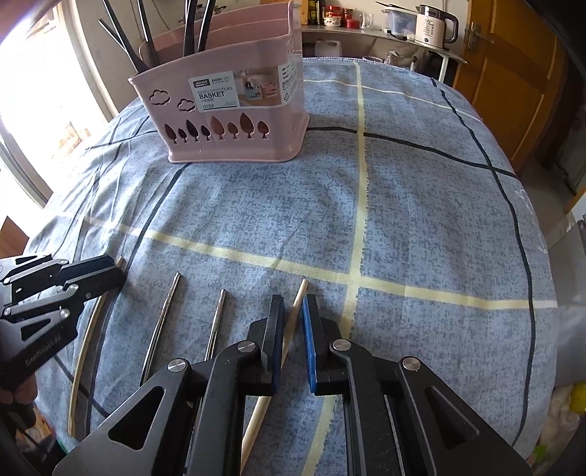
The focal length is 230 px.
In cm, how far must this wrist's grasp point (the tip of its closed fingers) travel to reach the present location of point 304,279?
1.8

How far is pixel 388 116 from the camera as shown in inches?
8.59

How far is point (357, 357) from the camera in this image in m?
0.072

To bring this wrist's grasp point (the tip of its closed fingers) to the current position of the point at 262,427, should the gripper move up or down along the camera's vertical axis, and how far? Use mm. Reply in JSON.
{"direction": "down", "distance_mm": 63}

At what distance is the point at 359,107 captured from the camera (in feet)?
0.757

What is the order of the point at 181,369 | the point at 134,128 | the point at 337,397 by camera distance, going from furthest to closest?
1. the point at 134,128
2. the point at 337,397
3. the point at 181,369

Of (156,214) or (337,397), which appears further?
(156,214)

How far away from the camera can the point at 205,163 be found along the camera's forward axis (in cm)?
19.6

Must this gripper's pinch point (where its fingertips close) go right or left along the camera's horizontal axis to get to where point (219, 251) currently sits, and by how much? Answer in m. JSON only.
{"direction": "left", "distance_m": 0.050}

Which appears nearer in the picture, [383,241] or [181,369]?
[181,369]

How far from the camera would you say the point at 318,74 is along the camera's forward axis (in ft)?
0.981

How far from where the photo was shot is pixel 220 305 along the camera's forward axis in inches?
5.09

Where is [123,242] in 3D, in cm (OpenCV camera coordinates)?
(-15.1, -0.3, 16.1)

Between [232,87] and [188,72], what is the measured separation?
4.0 centimetres

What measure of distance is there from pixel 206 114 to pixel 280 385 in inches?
8.04

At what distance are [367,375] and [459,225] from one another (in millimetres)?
145

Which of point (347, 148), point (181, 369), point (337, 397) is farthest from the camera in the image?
point (347, 148)

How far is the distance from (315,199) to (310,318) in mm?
92

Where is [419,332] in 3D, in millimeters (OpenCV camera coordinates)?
(75, 51, 110)

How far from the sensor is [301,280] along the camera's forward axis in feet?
0.437

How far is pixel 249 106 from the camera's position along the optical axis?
14.8 cm

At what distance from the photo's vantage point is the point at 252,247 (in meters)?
0.148

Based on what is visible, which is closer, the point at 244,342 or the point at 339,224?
the point at 244,342

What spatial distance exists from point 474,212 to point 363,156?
11.2cm

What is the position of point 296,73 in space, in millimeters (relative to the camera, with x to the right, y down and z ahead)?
(4, -149, 153)

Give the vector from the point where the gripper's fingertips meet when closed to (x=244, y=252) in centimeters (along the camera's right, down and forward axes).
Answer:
(-3.2, -3.2, 1.7)

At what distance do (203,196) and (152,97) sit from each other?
0.363ft
